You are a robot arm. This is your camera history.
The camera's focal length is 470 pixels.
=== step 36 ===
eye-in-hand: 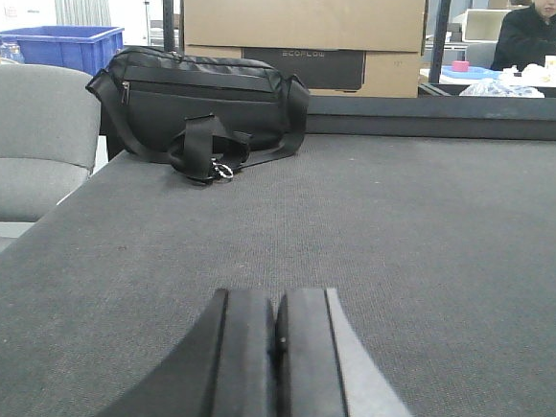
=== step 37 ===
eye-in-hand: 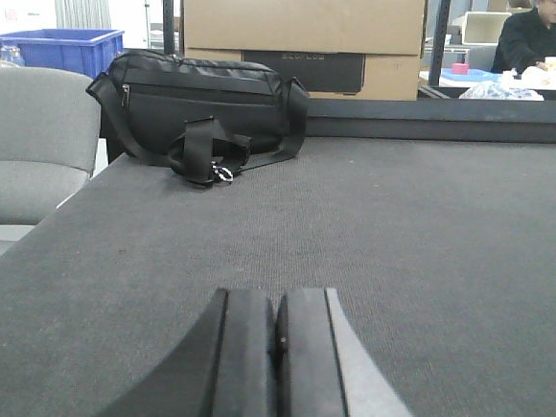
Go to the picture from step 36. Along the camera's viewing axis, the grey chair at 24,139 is 112.6 cm out.
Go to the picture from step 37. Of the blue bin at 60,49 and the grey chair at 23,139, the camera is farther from the blue bin.
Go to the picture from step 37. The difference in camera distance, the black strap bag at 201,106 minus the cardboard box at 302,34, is -11.4 cm.
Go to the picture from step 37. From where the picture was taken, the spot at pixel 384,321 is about 37.5 cm away.
